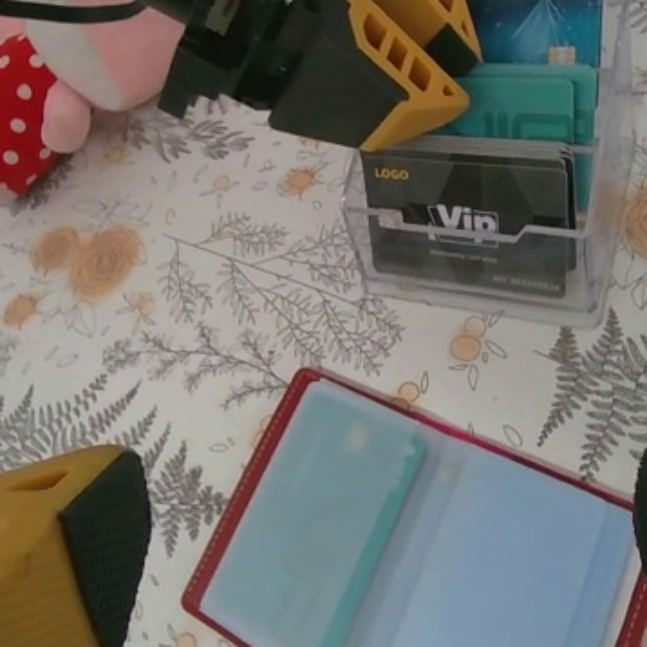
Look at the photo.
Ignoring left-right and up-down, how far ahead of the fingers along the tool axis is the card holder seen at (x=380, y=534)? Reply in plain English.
Depth-wise, along the approach, the card holder seen at (x=380, y=534) lies in front of the fingers by 11.4 centimeters.

